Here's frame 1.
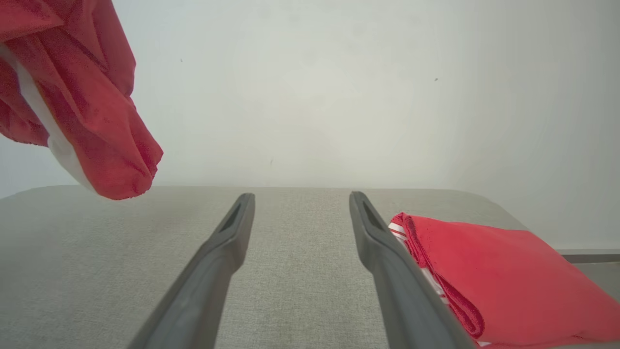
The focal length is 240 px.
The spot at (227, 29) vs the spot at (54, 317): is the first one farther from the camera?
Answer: Yes
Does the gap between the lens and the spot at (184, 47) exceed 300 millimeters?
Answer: Yes
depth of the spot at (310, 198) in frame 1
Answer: 441 millimeters
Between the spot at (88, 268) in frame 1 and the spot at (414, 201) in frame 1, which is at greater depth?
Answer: The spot at (414, 201) in frame 1
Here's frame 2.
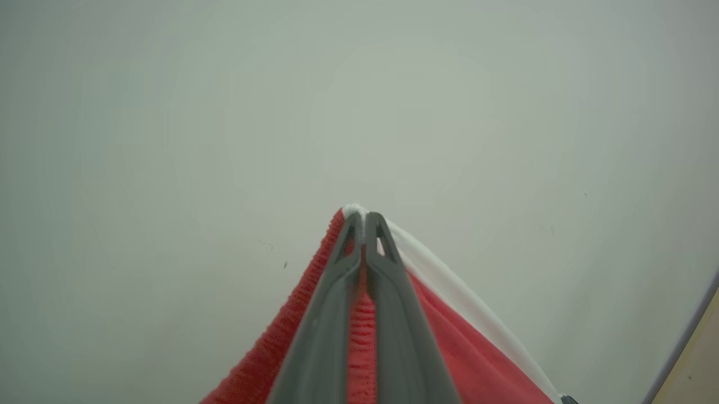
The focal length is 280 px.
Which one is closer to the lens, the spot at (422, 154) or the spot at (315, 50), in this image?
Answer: The spot at (315, 50)
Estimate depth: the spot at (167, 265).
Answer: 329 millimeters
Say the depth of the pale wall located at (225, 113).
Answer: 318 millimeters
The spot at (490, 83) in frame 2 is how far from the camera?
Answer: 456 millimeters
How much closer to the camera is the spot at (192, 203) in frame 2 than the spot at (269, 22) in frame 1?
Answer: 157 millimeters
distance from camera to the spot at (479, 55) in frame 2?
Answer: 441 millimeters
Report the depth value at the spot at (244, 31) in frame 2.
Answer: 325 millimeters
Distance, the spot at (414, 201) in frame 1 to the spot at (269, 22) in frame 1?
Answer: 466 millimeters
